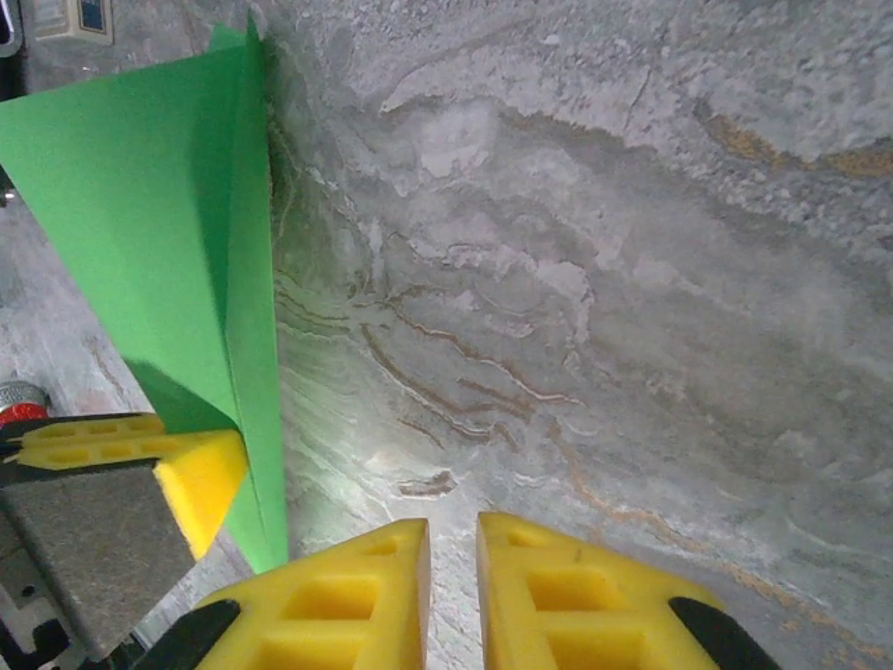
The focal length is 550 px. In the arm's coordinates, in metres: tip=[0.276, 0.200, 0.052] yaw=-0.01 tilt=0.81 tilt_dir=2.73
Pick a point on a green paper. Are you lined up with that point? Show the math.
Green paper: at (137, 168)
Spot straight below the gripper: (572, 475)
Error right in the image ≈ -0.113 m
Error up in the image ≈ 0.074 m
Image right, in the arm's axes = (cos(yaw), sin(yaw)) = (cos(-0.01), sin(-0.01)) = (1.000, -0.010)
Image up, in the arm's axes = (-sin(yaw), cos(yaw)) = (0.010, 1.000)
Move = error right × image right + error up × image up = -0.113 × (1.000, -0.010) + 0.074 × (0.010, 1.000) = (-0.112, 0.075) m
Goal = tip + move = (0.276, 0.200) + (-0.112, 0.075) = (0.164, 0.275) m
Length of the move = √((-0.112)² + 0.075²) = 0.135 m
Lined up (within 0.02 m)? 0.135 ≥ 0.02, so no
